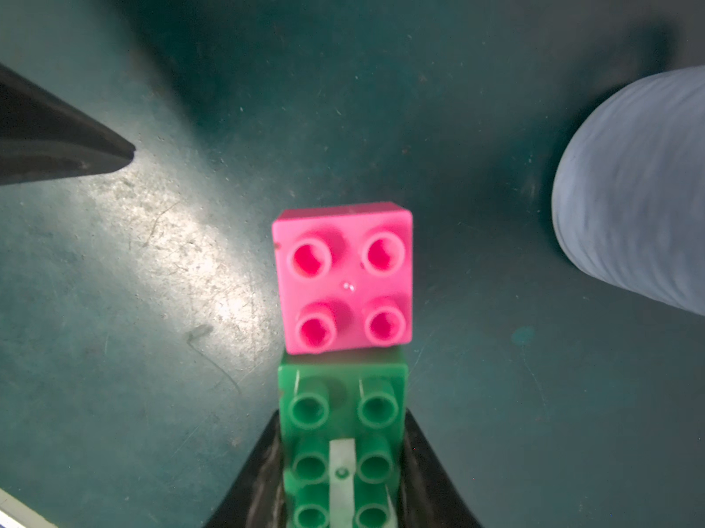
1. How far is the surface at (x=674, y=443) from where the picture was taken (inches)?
9.4 inches.
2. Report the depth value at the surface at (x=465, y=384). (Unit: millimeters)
207 millimeters.
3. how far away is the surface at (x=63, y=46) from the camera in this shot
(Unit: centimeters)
13.2 centimeters.
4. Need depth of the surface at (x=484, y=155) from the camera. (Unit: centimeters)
16.7 centimeters.
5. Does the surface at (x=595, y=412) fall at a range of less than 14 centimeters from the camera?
No.
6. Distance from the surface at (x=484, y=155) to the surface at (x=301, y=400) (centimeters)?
15.5 centimeters.
